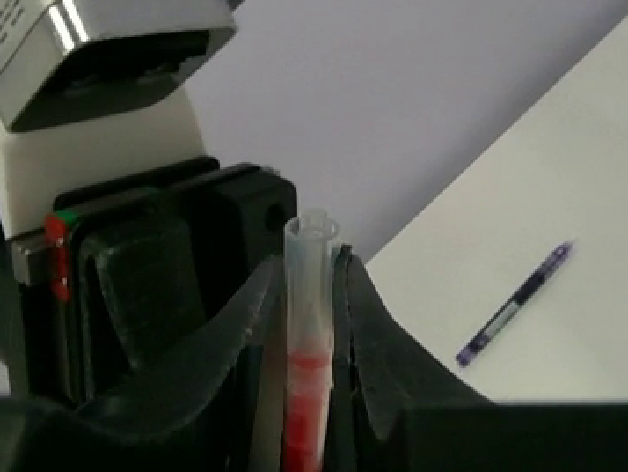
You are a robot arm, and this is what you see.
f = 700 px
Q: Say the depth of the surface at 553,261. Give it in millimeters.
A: 489 mm
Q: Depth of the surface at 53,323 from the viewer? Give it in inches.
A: 6.7 in
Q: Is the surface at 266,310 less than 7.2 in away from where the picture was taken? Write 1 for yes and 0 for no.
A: 1
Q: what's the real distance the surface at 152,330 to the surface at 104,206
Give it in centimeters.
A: 3.0 cm
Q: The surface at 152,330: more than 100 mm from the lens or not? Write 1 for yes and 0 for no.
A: 1
